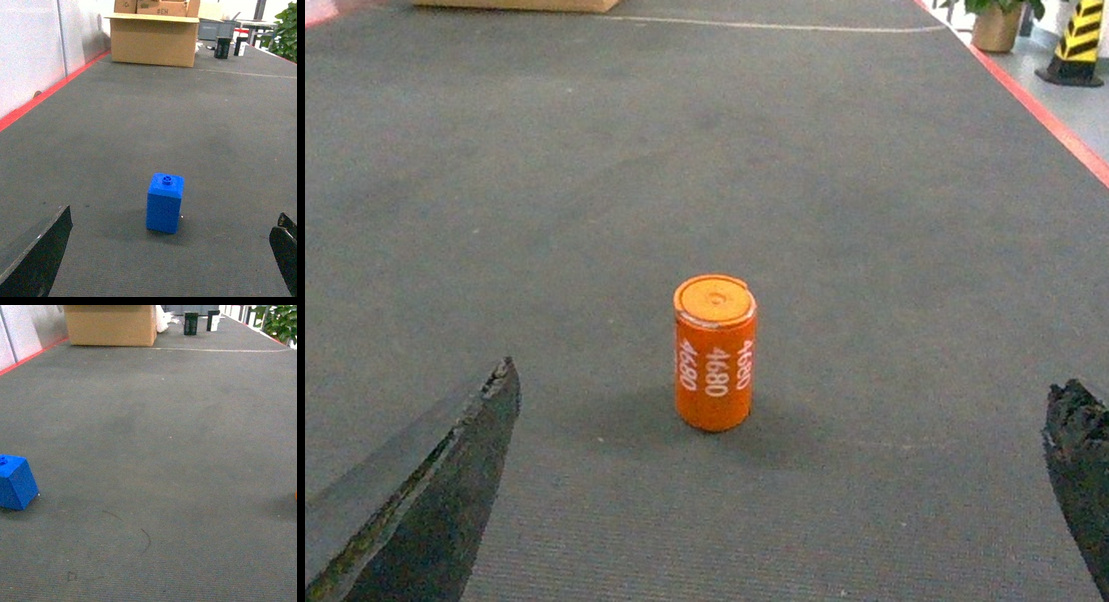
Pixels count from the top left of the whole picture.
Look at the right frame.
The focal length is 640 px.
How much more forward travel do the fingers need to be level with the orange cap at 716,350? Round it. 18 centimetres
